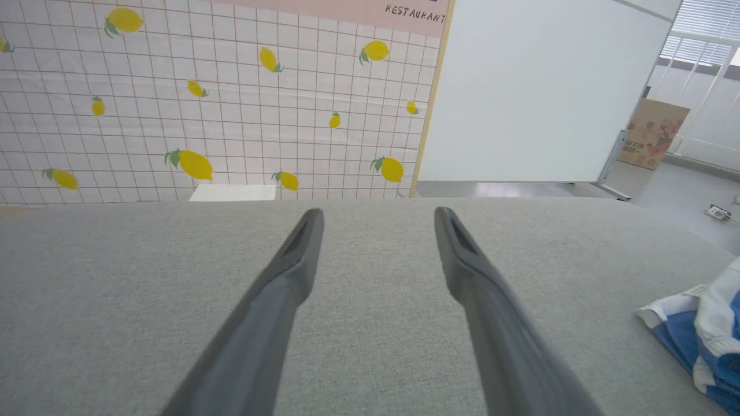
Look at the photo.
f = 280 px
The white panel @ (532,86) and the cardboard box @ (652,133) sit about 70.6 in from each other.
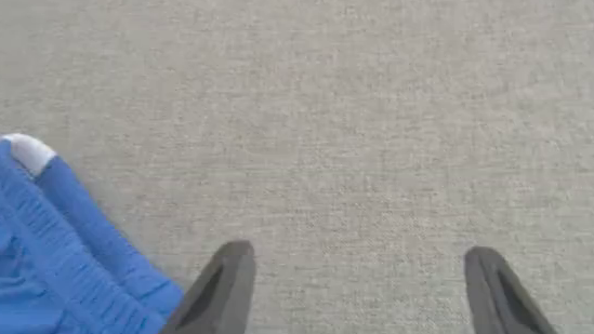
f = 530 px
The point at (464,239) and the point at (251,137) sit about 3.6 in from each other.
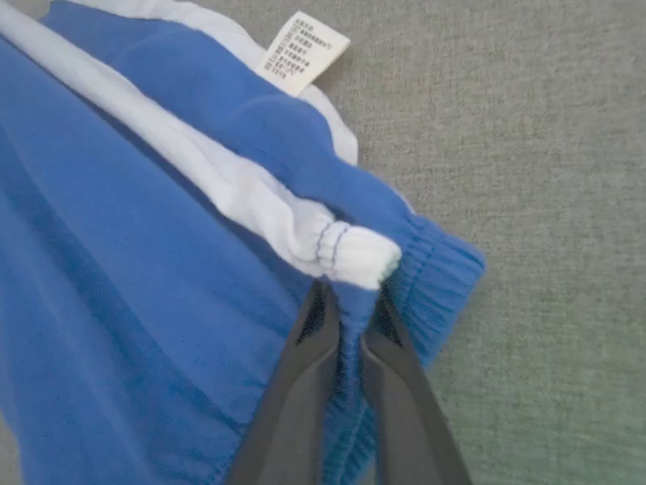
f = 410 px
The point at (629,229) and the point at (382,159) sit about 2.6 in from each other.
